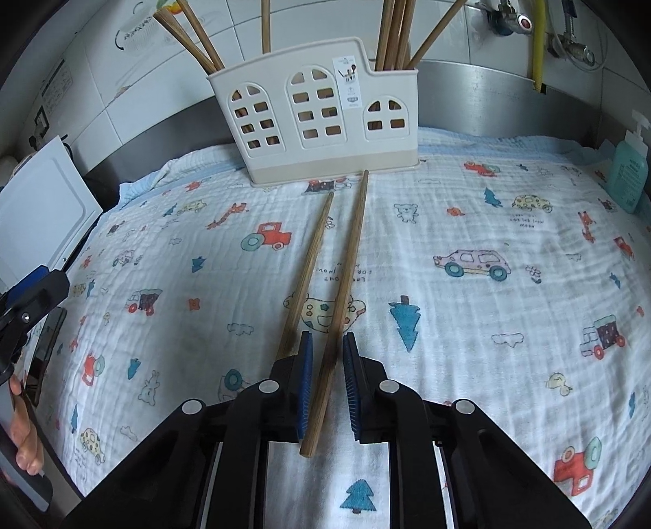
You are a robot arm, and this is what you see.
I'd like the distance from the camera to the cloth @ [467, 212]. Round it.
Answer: I'd say 18cm.
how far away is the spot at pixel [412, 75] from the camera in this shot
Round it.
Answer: Its depth is about 16cm.
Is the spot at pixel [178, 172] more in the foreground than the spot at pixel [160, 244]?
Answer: No.
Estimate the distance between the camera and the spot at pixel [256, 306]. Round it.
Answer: Depth: 16cm.
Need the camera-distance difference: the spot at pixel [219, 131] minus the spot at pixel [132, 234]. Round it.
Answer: 5cm farther.
